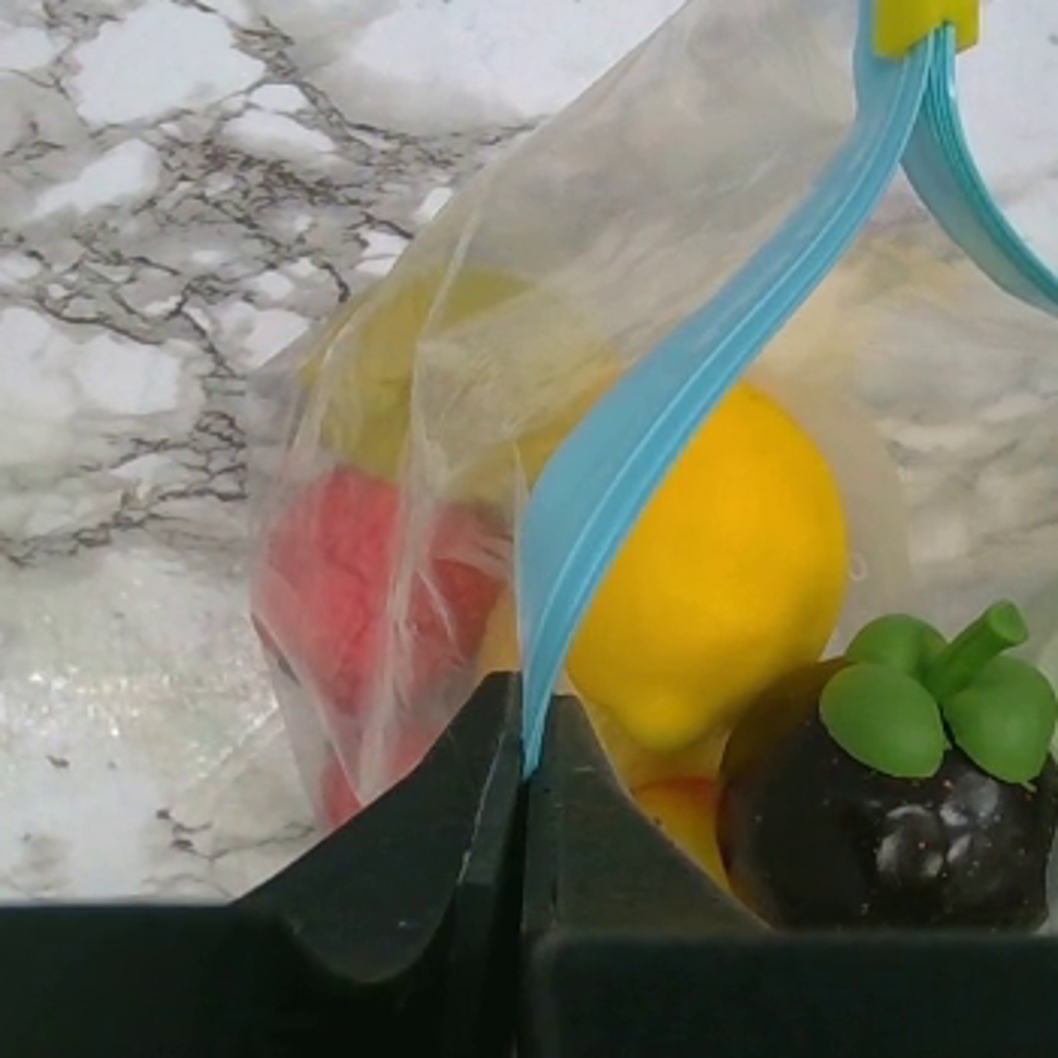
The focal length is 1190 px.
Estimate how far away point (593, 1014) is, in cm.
3.1
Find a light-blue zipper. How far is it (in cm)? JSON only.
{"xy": [600, 482], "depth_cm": 12.7}
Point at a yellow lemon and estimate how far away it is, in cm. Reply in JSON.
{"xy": [720, 597], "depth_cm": 23.0}
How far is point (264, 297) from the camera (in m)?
0.366
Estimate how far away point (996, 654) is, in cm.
20.6
